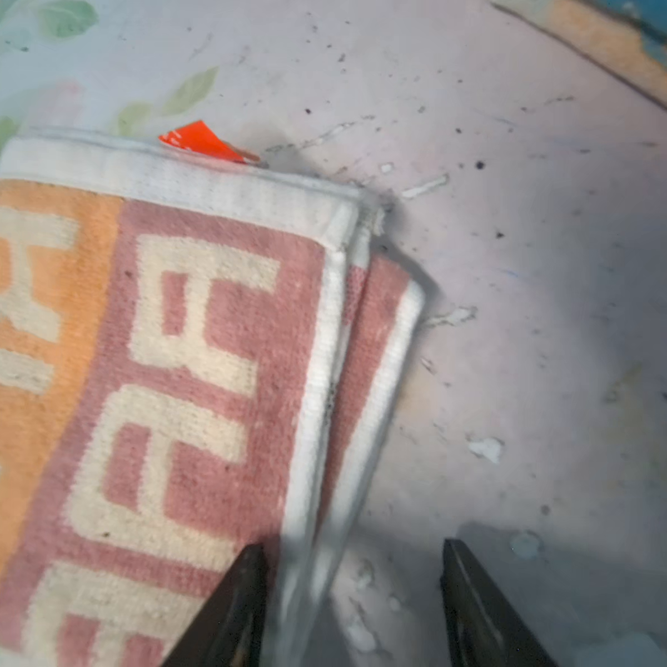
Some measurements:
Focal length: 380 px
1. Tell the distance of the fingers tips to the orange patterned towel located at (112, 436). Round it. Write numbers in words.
Seven centimetres
